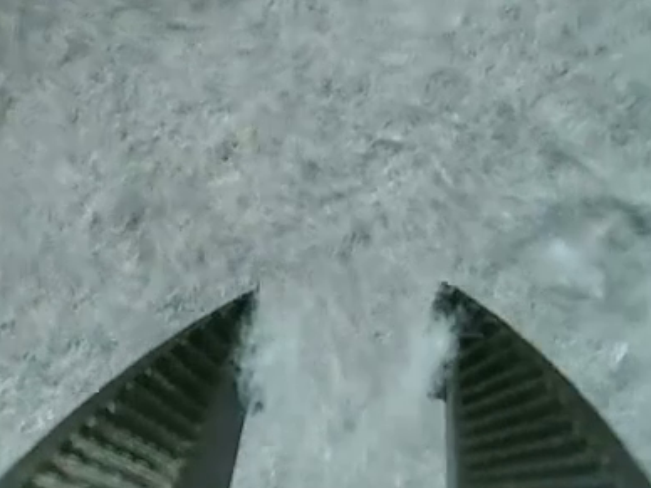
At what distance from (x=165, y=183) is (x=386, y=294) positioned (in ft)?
0.230

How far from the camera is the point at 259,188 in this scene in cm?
21.3

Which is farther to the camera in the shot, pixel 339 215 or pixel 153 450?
pixel 339 215

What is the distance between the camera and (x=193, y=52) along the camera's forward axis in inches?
8.25

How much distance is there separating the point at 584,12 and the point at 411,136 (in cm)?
5.7

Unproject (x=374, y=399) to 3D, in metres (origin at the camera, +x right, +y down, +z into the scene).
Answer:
(0.014, 0.044, 0.218)

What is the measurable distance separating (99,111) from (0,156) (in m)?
0.032

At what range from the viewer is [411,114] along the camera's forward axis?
21.0cm

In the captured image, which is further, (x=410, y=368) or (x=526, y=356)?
(x=410, y=368)

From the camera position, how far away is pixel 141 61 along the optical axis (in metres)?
0.210

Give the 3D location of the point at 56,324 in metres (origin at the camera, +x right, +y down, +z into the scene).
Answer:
(-0.078, 0.023, 0.217)

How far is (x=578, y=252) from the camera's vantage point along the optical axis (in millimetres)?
213

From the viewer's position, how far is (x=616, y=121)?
0.209m

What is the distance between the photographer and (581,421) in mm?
97

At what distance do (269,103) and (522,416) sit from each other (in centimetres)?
13.3

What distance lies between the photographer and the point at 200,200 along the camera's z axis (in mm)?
213

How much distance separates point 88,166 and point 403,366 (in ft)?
0.348

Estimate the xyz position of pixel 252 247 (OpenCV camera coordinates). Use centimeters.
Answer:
(-2.1, 0.1, 21.4)

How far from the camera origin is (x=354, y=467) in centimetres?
22.0

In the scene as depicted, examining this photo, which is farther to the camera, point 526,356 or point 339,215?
point 339,215
